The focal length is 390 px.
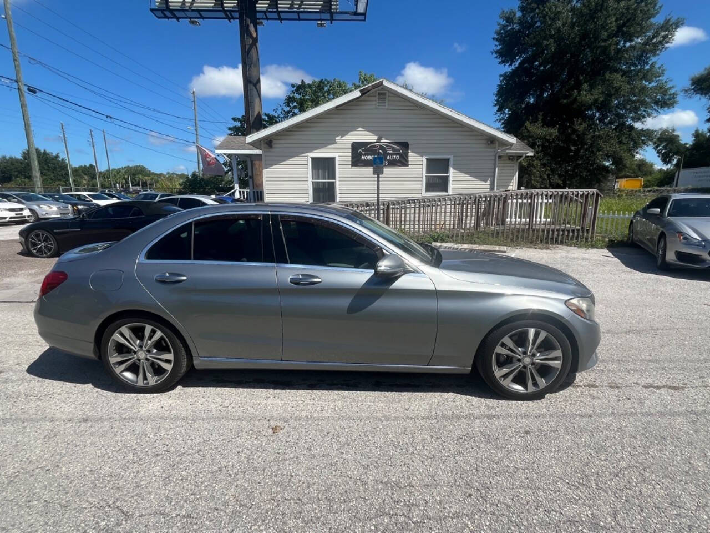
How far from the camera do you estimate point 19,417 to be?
2.97 m

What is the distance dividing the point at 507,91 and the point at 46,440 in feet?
121

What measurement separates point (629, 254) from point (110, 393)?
10688 mm

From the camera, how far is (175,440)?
2703 mm

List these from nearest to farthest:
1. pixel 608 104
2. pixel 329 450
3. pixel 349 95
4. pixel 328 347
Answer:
pixel 329 450 → pixel 328 347 → pixel 349 95 → pixel 608 104

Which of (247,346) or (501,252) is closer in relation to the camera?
(247,346)

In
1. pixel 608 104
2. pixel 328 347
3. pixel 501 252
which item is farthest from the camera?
pixel 608 104

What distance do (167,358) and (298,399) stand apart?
113 cm

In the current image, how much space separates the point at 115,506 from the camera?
2152mm

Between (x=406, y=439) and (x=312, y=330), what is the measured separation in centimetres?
106

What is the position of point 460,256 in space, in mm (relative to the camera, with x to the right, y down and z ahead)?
(1003, -92, 3742)

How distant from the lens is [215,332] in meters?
3.18

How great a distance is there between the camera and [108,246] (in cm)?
365

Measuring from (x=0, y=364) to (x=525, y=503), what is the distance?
474 cm

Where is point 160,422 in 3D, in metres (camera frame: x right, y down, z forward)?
(-1.44, 1.15, 2.91)

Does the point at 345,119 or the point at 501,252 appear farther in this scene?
the point at 345,119

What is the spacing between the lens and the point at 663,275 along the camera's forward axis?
7.42 meters

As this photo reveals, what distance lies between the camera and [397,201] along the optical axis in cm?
1113

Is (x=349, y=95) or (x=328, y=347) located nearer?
(x=328, y=347)

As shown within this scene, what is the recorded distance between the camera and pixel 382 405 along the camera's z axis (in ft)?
10.3

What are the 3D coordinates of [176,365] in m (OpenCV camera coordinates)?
(-1.48, 0.82, 3.25)

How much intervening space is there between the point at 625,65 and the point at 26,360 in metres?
37.0

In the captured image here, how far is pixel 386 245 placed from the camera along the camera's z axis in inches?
125
